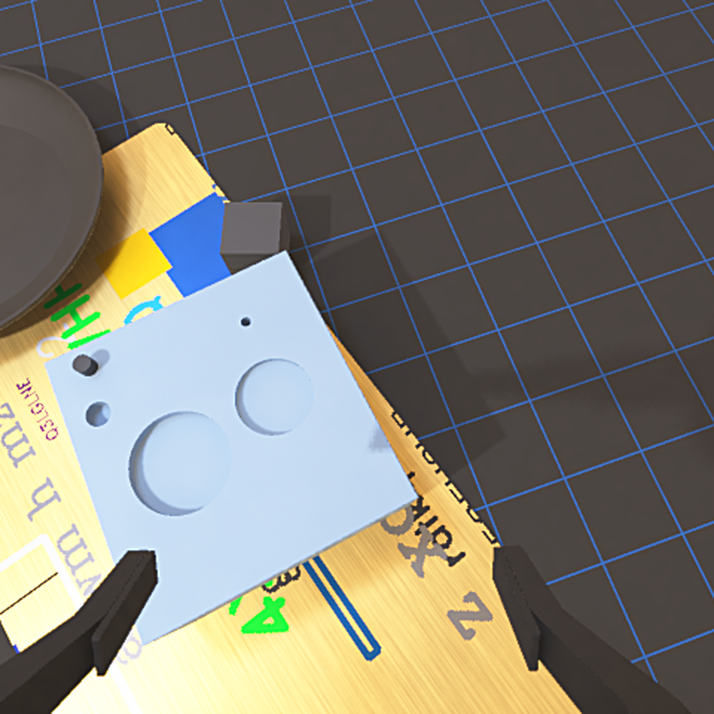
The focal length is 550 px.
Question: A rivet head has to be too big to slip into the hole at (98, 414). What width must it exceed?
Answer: 12mm

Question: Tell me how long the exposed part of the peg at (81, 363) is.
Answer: 8mm

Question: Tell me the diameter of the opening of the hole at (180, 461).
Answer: 48mm

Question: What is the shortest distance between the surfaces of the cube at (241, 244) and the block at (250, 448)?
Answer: 17mm

